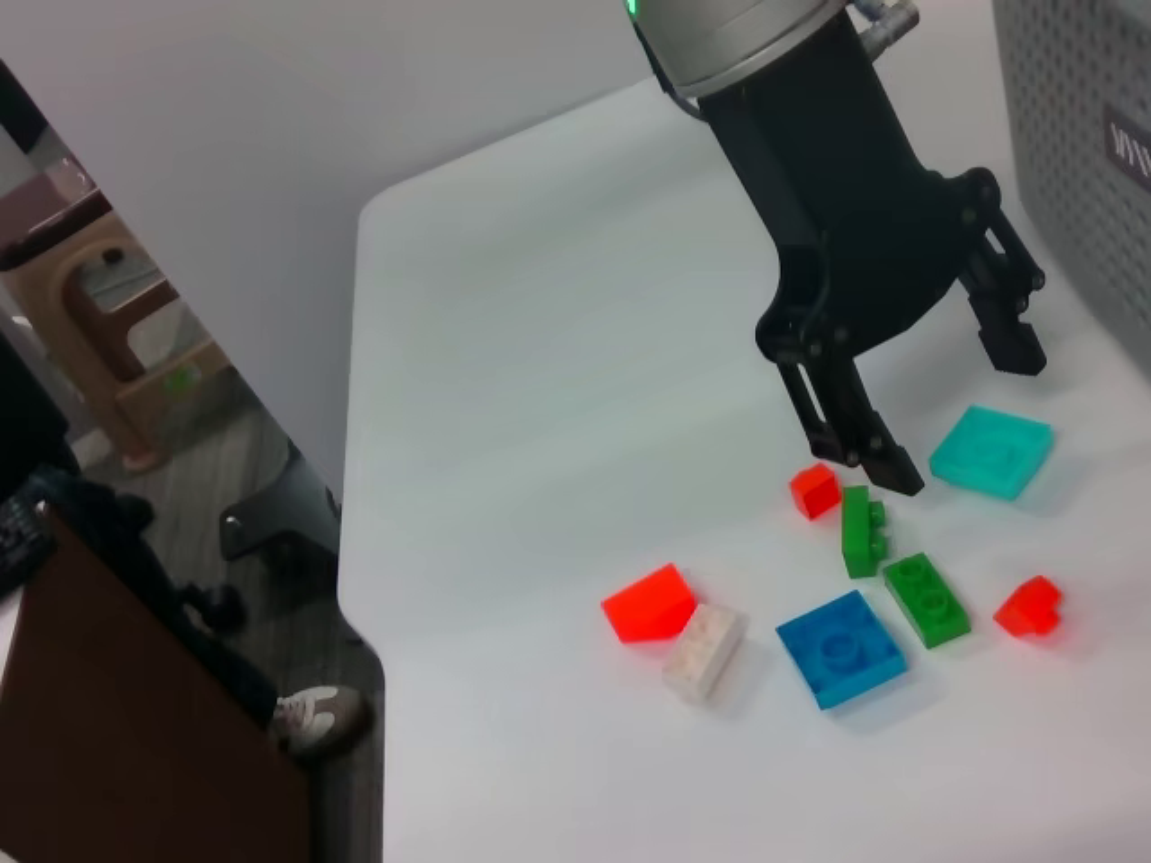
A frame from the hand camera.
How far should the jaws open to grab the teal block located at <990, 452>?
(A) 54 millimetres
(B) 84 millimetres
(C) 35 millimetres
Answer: (C)
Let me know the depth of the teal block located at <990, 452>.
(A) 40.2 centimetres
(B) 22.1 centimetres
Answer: (A)
